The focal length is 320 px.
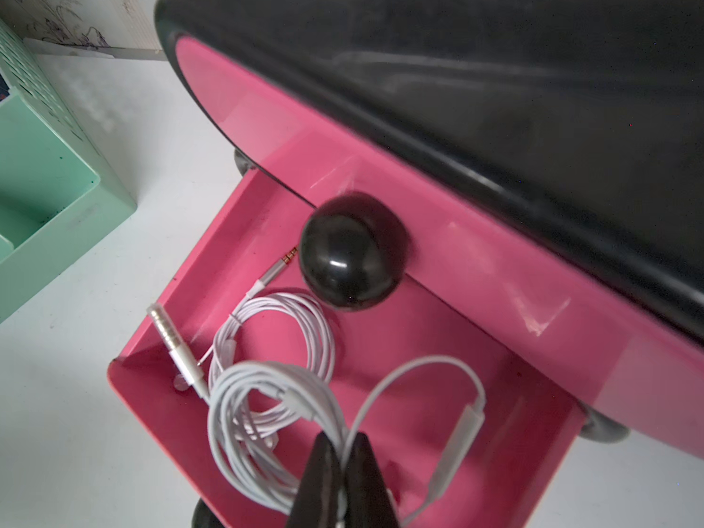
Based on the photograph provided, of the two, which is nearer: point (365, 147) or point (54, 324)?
point (365, 147)

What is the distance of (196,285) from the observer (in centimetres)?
16.3

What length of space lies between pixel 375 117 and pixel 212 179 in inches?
10.47

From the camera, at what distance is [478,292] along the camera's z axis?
0.085m

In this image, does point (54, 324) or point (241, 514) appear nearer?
point (241, 514)

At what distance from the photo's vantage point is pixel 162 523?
0.200m

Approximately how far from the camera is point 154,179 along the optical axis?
0.295 metres

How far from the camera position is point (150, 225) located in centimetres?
27.8

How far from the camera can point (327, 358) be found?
153 millimetres

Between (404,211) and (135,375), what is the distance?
14.8 cm

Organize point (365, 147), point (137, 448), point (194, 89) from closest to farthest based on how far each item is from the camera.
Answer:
1. point (365, 147)
2. point (194, 89)
3. point (137, 448)

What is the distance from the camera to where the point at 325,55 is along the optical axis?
0.070 m

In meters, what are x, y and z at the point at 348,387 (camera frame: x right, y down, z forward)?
(-0.002, 0.057, 0.156)

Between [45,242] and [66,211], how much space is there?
31mm

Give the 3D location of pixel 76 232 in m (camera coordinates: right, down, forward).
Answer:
(-0.234, -0.025, 0.256)

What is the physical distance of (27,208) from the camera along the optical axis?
0.883ft

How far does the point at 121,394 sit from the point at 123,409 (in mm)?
127

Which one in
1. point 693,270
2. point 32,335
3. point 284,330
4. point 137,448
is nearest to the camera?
point 693,270

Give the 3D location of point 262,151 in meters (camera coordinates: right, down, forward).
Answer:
(-0.032, -0.038, 0.113)

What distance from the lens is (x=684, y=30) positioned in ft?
0.196

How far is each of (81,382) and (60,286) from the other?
0.087m

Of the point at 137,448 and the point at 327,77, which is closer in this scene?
the point at 327,77

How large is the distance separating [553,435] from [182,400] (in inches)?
6.25
